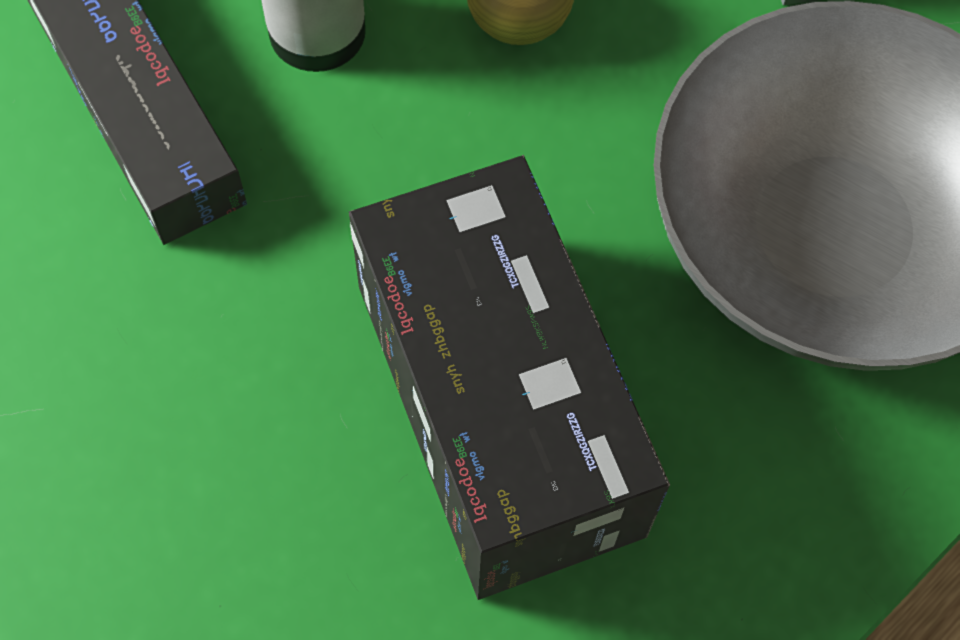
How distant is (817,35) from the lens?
781 millimetres

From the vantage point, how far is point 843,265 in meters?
0.770

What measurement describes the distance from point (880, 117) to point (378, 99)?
10.25 inches

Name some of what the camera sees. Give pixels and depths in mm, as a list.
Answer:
- bowl [822, 182]: 789 mm

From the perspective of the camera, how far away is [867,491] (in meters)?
0.728

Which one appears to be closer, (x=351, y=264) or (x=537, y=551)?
(x=537, y=551)

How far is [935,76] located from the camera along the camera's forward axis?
78.0 cm

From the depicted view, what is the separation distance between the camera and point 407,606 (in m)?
0.703

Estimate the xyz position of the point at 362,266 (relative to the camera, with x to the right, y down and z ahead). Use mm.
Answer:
(-54, -25, 711)

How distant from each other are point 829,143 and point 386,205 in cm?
25.0

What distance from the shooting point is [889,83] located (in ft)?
2.594

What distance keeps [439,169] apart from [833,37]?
211mm

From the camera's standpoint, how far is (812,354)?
0.693 meters

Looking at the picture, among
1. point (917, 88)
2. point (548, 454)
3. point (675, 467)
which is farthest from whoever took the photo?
point (917, 88)

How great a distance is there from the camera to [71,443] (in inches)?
28.79

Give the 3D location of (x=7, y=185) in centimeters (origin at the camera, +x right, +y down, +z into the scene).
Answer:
(-24.0, -6.8, 78.5)

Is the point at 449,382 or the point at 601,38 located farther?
the point at 601,38

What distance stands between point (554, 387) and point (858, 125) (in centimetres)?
25.2
